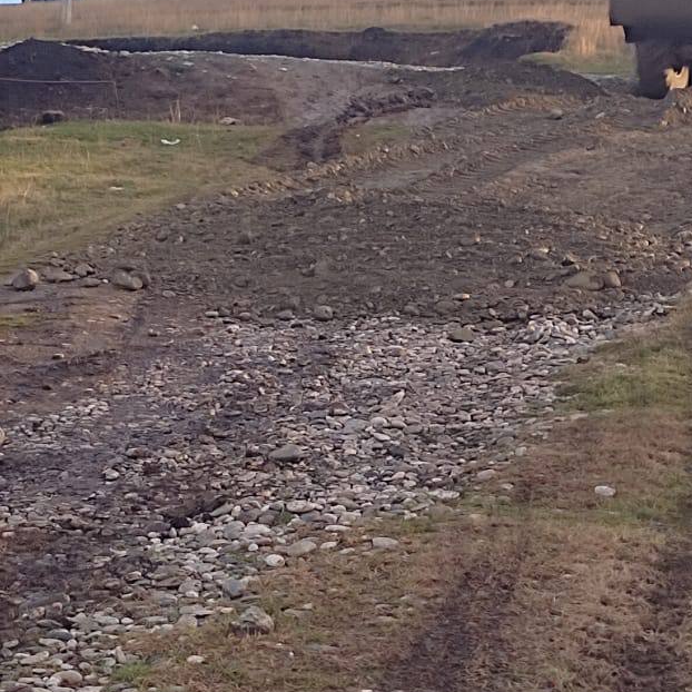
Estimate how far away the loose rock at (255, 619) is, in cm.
582.8
